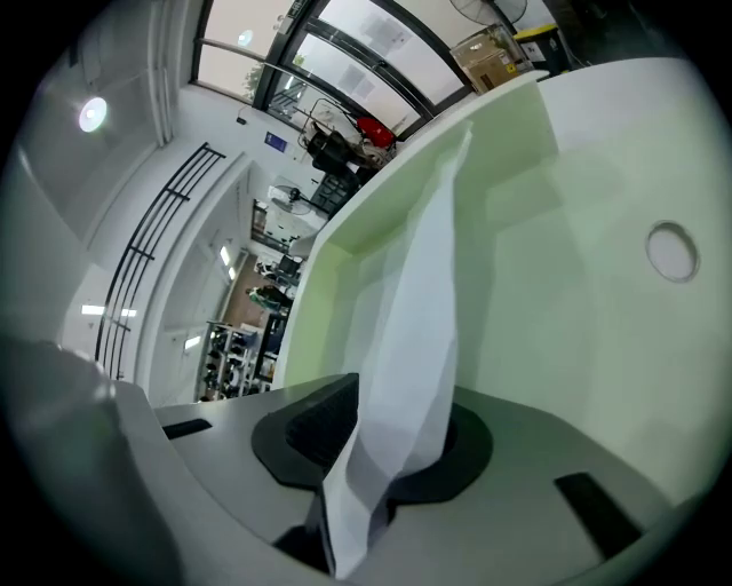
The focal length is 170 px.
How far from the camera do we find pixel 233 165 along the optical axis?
2.514 m

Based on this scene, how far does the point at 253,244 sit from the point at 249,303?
7.389 ft

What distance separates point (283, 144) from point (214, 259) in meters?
3.428

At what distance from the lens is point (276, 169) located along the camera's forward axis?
9.930 feet

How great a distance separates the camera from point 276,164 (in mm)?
2889

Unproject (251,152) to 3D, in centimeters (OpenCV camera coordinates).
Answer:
(-259.0, -293.2, 258.9)

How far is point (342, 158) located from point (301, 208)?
1.912 metres

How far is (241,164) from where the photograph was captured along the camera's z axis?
2.612 m

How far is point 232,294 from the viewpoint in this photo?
17.603 feet

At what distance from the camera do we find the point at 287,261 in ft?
17.530

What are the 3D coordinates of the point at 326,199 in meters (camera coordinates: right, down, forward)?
(-1.065, -2.074, 3.552)

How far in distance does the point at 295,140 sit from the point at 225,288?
5614 mm

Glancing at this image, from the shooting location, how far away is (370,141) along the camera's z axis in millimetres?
2198

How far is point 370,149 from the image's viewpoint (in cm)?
226.9

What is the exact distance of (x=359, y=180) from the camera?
1999 mm

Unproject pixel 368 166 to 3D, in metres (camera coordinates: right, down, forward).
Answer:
(-0.066, -1.654, 1.990)
